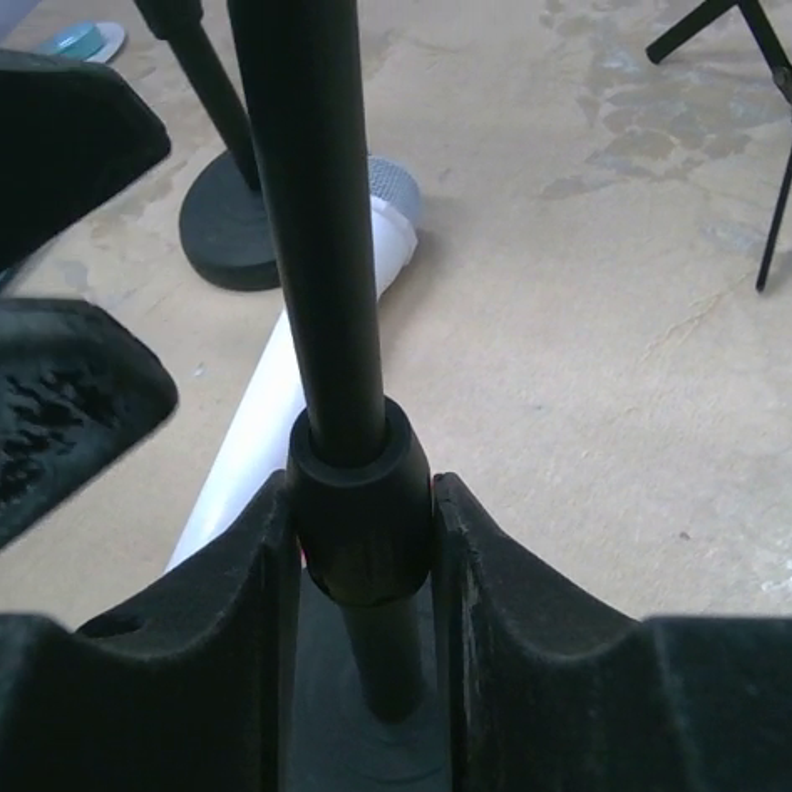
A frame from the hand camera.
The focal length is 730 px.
- Is the gripper to the left of the white microphone at [260, 416] in the image?
1. No
2. Yes
- 1. No
- Given the gripper's current pointing direction, how far ahead of the fingertips is the white microphone at [260, 416]?
1. 48 mm
2. 25 mm
3. 91 mm
4. 13 mm
- 3. 91 mm
